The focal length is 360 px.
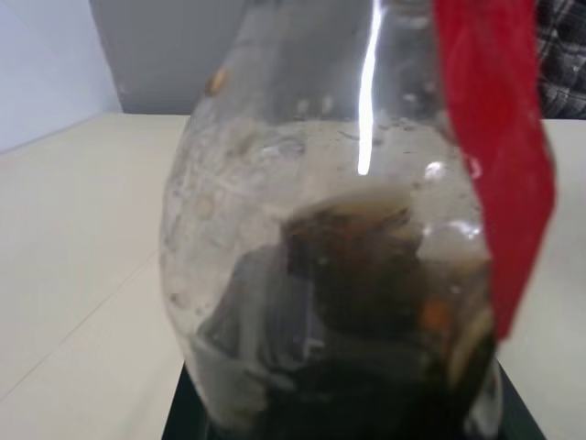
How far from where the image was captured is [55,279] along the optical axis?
0.276m

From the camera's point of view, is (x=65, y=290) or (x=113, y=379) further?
(x=65, y=290)

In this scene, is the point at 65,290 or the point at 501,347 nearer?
the point at 501,347

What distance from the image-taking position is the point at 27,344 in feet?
0.731

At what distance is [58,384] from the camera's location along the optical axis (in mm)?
196

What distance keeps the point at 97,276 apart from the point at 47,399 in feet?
0.331

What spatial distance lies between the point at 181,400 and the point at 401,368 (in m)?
0.040

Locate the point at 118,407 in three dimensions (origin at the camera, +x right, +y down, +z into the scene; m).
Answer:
(-0.087, 0.093, 0.181)

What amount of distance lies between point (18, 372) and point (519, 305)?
286mm

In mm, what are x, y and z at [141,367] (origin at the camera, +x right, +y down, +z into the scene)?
(-84, 80, 200)

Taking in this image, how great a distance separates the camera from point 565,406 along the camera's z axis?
0.164 m

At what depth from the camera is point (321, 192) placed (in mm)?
229

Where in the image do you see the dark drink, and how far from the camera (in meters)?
[356,375], 0.063 meters

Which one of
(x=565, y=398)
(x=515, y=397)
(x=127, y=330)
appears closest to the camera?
(x=515, y=397)

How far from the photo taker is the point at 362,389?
61mm

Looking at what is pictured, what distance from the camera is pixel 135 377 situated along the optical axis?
0.640ft

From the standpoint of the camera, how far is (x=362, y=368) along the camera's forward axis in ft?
0.212

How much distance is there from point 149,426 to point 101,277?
138 millimetres

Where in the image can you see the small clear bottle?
(320, 229)
